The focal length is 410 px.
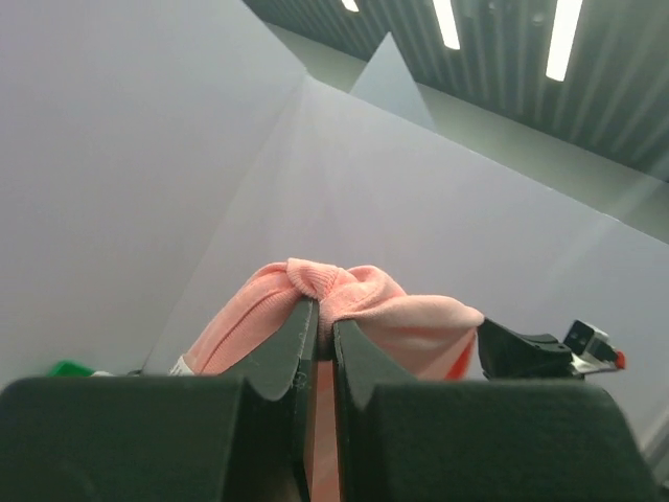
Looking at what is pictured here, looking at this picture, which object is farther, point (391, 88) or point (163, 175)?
point (391, 88)

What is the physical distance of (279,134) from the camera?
3.549ft

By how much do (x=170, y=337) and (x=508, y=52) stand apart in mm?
3088

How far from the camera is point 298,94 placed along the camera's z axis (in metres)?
1.07

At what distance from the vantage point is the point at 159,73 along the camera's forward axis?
79.1 cm

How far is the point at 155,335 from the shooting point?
1.18m

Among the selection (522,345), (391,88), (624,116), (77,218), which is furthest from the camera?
(624,116)

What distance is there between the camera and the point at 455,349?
19.2cm

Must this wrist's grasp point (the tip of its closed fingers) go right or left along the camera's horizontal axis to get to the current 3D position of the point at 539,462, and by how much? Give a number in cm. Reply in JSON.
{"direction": "right", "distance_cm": 1.7}

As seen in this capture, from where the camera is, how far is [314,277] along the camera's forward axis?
0.478 ft

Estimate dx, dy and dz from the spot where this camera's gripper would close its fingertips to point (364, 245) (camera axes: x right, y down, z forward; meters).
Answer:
(0.091, -0.041, 0.820)

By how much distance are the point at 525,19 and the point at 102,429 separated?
3.37 m

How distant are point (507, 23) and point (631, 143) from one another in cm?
129.2

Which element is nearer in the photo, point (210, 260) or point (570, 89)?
point (210, 260)

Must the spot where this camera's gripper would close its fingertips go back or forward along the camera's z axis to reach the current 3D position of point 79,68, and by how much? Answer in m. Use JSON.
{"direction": "forward", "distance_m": 0.533}

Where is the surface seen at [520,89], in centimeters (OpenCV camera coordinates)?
(153.4, -130.9, 321.7)

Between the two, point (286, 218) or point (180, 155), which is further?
point (286, 218)

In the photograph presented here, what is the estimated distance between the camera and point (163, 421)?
0.03m

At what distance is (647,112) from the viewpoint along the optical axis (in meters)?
2.72

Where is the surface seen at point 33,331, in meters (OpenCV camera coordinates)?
(-0.622, 0.162, 0.862)

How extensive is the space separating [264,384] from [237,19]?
0.96m

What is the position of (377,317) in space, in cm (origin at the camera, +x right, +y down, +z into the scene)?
(1.9, 2.3, 15.4)

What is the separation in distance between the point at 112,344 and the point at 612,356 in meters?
1.07

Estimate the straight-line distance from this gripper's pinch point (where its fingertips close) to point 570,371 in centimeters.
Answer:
47.5

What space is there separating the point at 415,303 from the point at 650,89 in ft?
10.90

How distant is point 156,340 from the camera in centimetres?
118.9

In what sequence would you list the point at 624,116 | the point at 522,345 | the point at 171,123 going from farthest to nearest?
the point at 624,116 → the point at 171,123 → the point at 522,345
